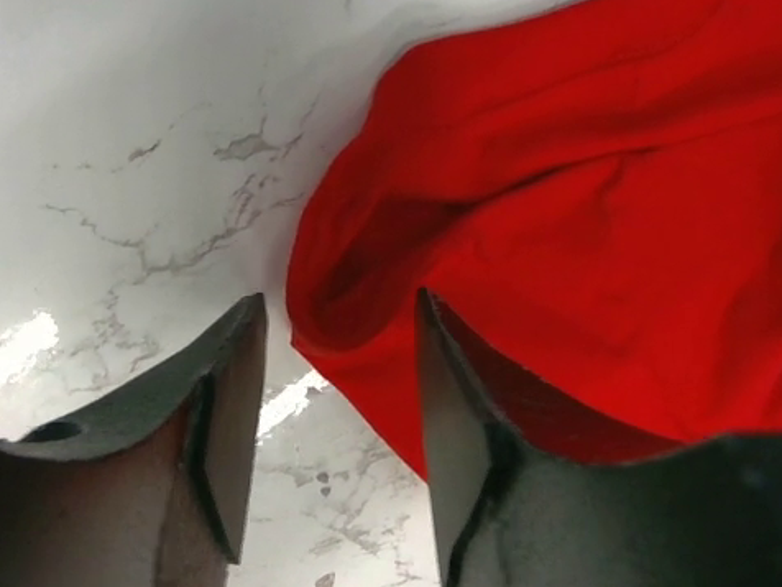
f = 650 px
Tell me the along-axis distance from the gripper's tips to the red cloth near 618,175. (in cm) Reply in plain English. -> 4.3cm ahead.
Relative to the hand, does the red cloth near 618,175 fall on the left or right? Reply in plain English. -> It's right for the red cloth near 618,175.
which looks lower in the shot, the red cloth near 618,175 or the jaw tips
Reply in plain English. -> The jaw tips are lower in the shot.
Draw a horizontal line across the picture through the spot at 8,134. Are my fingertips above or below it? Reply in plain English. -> In the picture, the fingertips are below the spot at 8,134.
